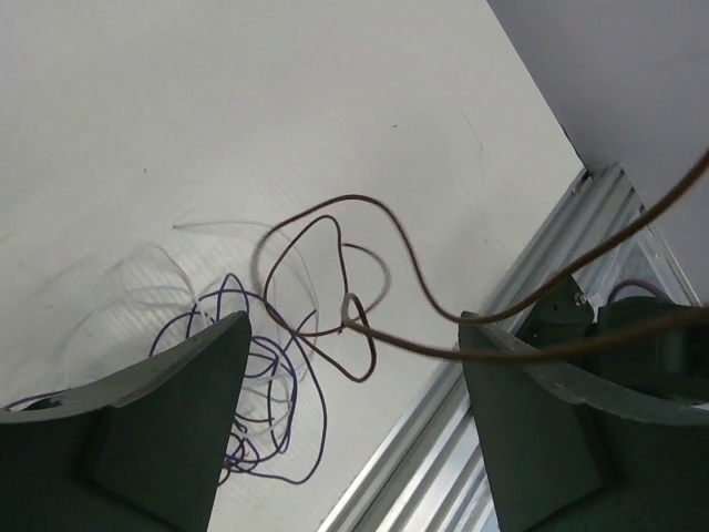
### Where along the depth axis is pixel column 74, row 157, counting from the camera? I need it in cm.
26.4 centimeters

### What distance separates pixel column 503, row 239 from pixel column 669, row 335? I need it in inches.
6.5 inches

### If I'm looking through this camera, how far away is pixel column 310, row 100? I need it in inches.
13.8 inches

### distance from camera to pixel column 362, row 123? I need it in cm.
37.1 centimeters

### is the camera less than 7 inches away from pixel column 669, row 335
no

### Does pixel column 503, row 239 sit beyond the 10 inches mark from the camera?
yes

